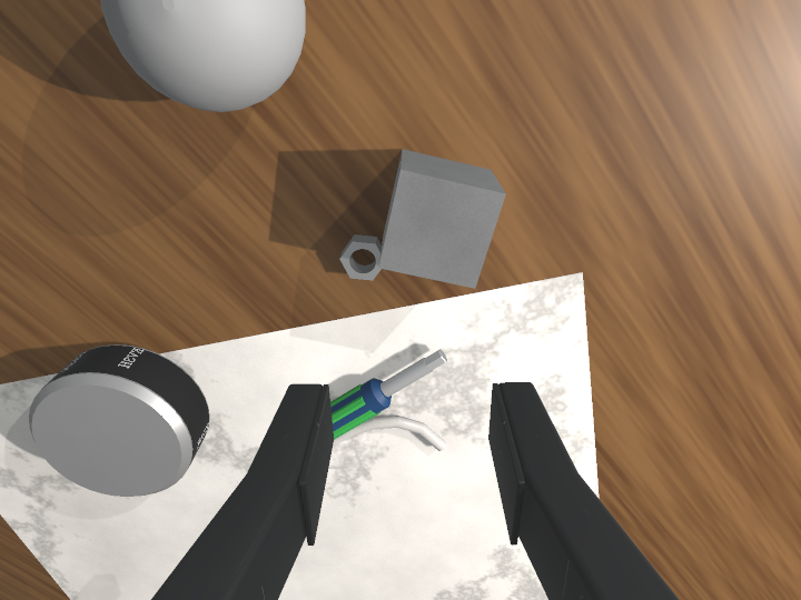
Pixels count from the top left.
Using the camera on the wrist, should the hand be nudged up or down to point right at the block @ (x=441, y=219)?
up
Project the fingertip-to-nut @ (x=357, y=268) vector onto the approach axis: how long is it?
~14.4 cm
What's the spacing between the jaw tips and the spot at (x=733, y=487)?
~31.1 cm
Find the gripper displacement, left-right and up-down in the camera view, that aligns it with the ball @ (x=209, y=47).
left 6.2 cm, up 7.1 cm
What two moves in the plane at right angles to the fingers would put the TCP in line with the can @ (x=120, y=421)?
left 14.7 cm, down 10.0 cm
My camera shows the spot at (x=348, y=68); should I move up or down in this frame to point straight at it?
up
